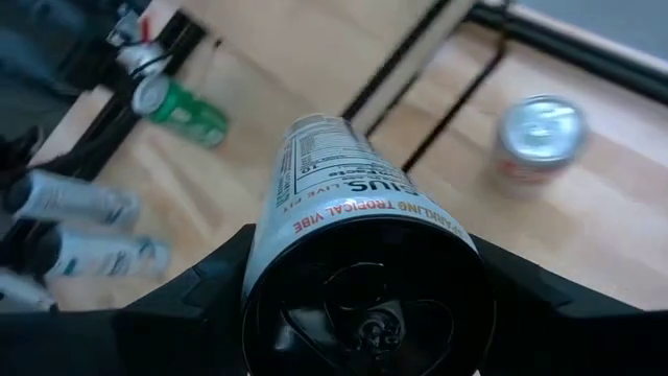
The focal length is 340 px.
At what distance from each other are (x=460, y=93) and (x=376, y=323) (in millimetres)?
390

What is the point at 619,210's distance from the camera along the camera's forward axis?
0.321 meters

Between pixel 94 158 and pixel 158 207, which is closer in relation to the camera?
pixel 158 207

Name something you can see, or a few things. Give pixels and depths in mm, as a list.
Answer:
- silver can (541, 132): 251 mm

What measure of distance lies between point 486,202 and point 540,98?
137mm

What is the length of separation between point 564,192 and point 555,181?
0.045 feet

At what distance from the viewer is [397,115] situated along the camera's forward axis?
1.404ft

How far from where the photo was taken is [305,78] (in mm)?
311

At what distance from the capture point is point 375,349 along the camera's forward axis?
7.1cm

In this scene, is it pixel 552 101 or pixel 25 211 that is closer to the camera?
pixel 552 101

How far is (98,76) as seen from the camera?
1.707 ft

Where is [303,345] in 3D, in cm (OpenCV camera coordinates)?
(-0.6, 3.3, 6.9)

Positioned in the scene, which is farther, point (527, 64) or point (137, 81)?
point (137, 81)

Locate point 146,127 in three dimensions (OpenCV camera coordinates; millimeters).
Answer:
(-326, -100, 594)

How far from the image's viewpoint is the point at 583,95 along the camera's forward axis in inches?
13.99

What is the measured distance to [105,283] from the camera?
53.9cm

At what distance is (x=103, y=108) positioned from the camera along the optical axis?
61.7cm

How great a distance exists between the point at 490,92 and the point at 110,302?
2.035 feet
